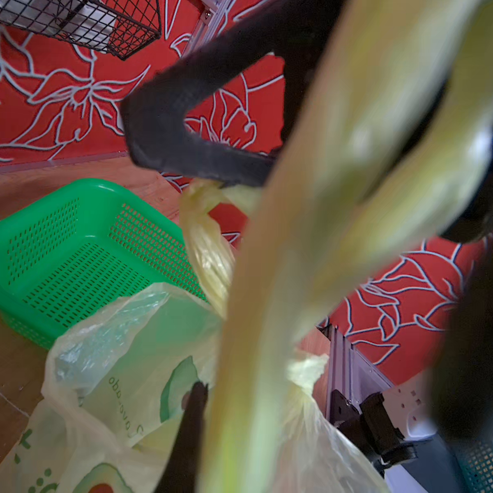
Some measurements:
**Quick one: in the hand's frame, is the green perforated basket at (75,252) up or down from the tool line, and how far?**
down by 13.1 centimeters

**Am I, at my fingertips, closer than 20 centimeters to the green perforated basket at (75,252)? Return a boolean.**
false

